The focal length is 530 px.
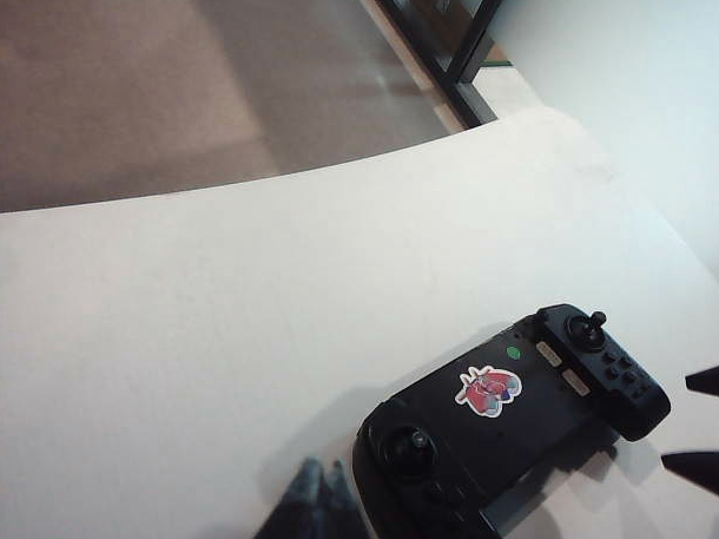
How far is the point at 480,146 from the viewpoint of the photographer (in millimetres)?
533

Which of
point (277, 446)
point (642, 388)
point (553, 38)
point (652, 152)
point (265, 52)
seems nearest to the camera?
point (277, 446)

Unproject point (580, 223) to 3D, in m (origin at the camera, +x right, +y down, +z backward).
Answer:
(0.215, -0.045, -0.516)

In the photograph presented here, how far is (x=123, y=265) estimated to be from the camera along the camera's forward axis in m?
0.35

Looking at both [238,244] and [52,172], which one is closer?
[238,244]

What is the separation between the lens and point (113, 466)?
0.29 m

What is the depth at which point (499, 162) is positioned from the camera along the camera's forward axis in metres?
0.53

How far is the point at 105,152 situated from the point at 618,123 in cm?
122.2

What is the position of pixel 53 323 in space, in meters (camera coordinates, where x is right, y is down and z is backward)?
(-0.176, 0.031, -0.316)

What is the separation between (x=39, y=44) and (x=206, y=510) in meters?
1.55

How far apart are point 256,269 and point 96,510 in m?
0.17

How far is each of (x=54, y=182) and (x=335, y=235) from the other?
1.06 m

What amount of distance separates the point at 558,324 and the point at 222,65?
58.38 inches

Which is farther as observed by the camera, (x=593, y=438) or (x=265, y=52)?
(x=265, y=52)

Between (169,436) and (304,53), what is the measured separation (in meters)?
1.66

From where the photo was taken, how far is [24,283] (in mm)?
323

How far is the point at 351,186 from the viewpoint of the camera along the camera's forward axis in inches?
17.66

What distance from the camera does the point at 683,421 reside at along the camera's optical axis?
418 mm

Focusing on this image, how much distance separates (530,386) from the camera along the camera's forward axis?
355 millimetres

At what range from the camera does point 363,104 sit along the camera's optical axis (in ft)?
5.59

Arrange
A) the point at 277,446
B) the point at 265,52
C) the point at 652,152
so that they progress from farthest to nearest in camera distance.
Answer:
the point at 265,52 → the point at 652,152 → the point at 277,446

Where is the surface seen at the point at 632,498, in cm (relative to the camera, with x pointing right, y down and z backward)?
(18.9, 15.8, -36.7)

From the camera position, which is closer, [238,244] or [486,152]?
[238,244]
